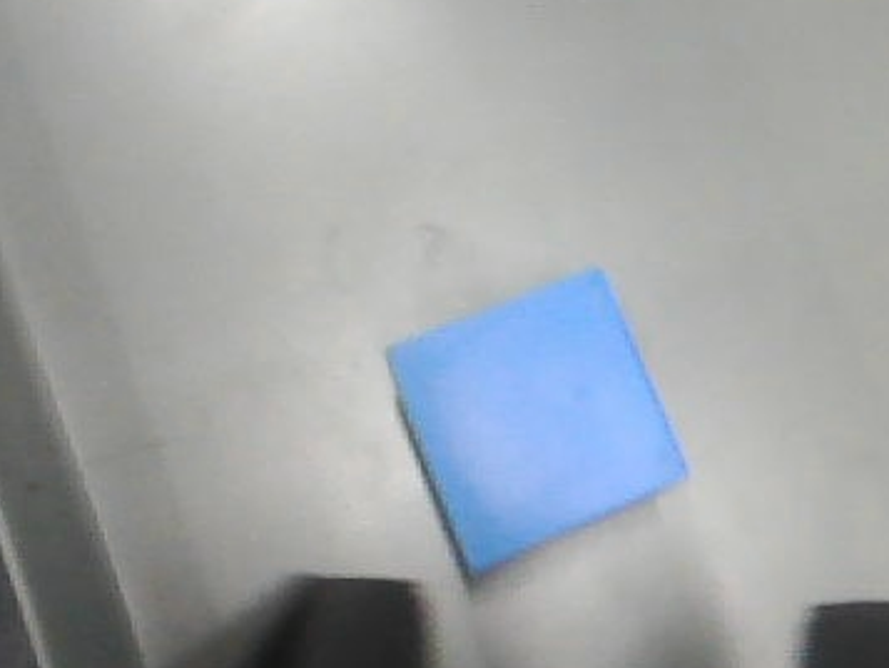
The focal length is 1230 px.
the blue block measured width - 3.6 centimeters.
